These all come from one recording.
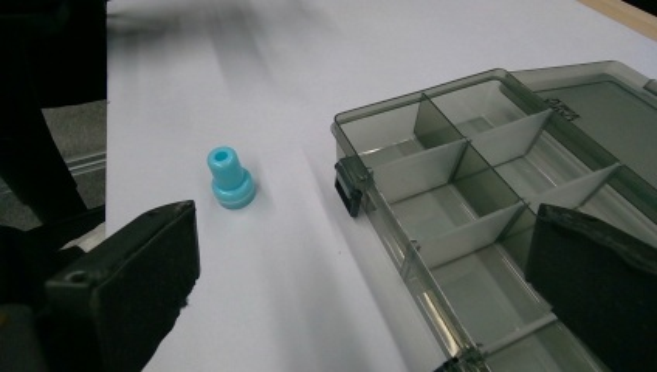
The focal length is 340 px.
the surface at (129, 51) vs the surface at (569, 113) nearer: surface at (569, 113)
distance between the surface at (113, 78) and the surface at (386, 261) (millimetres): 304
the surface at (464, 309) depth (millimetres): 176
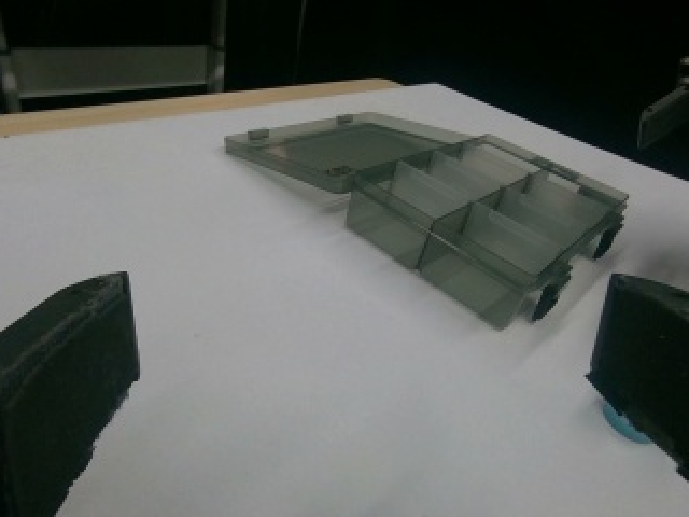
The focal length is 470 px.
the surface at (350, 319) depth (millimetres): 255
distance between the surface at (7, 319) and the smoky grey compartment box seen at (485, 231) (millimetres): 272
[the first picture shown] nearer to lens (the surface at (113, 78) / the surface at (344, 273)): surface at (344, 273)
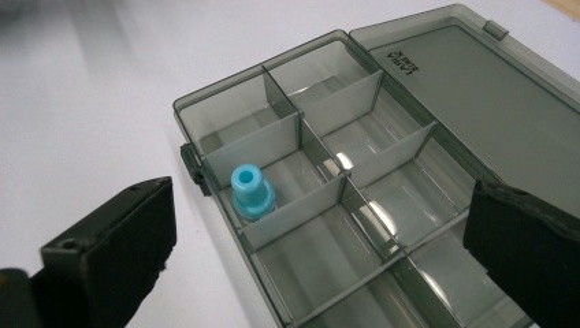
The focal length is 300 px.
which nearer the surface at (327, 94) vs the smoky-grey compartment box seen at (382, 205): smoky-grey compartment box seen at (382, 205)
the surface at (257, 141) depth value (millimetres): 180
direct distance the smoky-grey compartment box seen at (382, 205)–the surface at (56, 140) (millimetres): 250
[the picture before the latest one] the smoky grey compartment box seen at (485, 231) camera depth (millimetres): 311
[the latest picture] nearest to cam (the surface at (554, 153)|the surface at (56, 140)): surface at (554, 153)
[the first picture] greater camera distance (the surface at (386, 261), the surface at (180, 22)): surface at (180, 22)
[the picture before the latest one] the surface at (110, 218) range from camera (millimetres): 283
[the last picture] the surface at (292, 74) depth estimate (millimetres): 220
